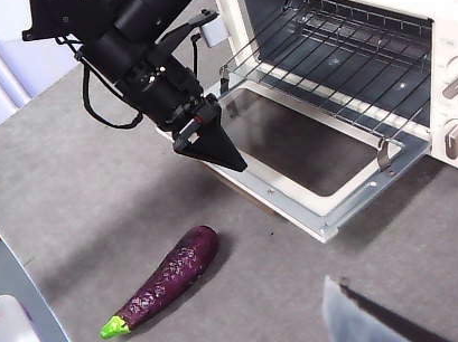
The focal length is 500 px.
longest extent of the eggplant seen at (187, 260) = 15.0cm.
camera-to-eggplant seen at (187, 260) distance = 55.6cm.
the eggplant seen at (187, 260) real width = 3.7cm.
